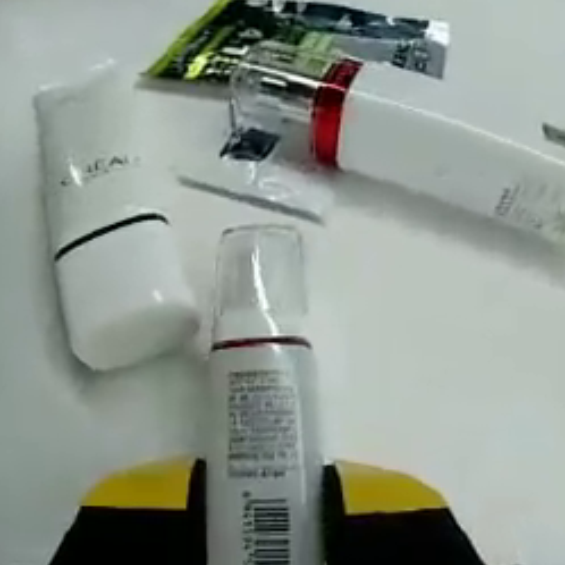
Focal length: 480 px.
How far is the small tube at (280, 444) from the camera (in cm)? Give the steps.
True span ≈ 2.7 cm
Edges: (207, 444), (321, 444)
Span in the image = 321 - 207 = 114 px
Distance from the camera = focal length × true span / span in the image = 480 × 2.7 / 114 = 11.4 cm
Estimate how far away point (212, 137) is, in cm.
21.8
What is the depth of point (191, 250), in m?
0.179
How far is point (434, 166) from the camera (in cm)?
17.4
